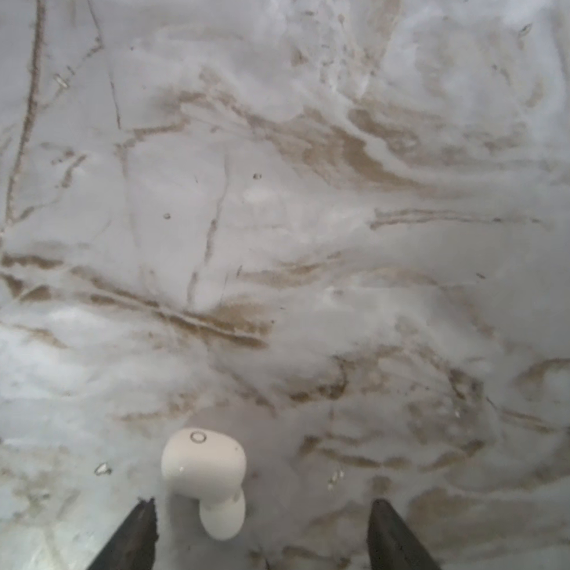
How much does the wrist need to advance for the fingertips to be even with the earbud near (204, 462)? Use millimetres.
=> 11mm
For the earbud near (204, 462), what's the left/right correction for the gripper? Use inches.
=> 0.6in left
